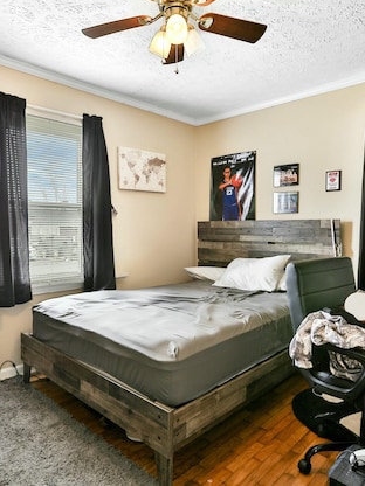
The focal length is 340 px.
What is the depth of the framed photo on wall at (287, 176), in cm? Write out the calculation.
Edges: (272, 175), (299, 175)
Real size ≈ 28.5 cm
Size in pixels = 299 − 272 = 27 px
Depth = focal length × real size / size in pixels = 340 × 28.5 / 27 = 358.9 cm
